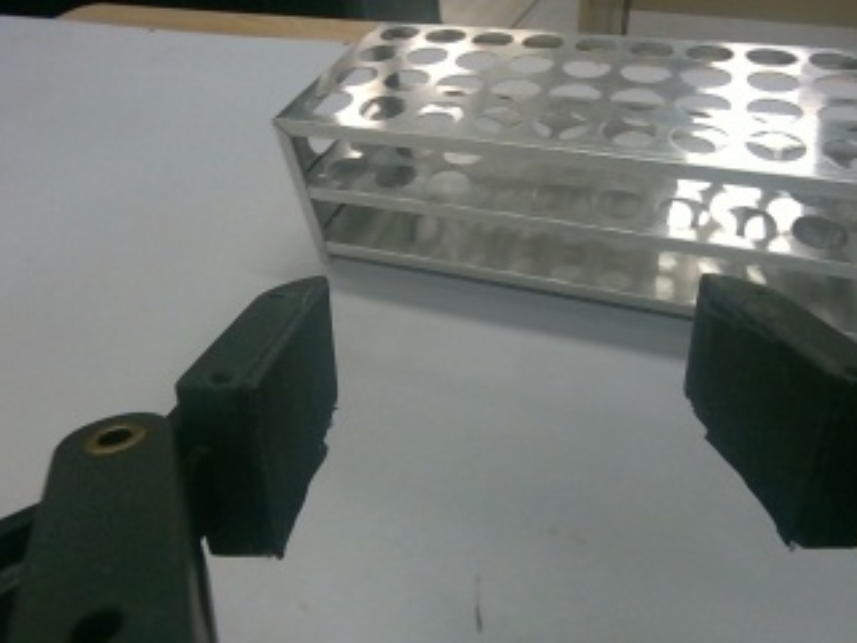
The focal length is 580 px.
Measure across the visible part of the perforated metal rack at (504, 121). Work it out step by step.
True span ≈ 11.4 cm
Edges: (622, 301), (667, 40)
Span in pixels = sqrt((667 - 622)^2 + (301 - 40)^2) = 265 px
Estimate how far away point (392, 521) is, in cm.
18.4
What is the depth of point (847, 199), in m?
0.174
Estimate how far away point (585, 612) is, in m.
0.162
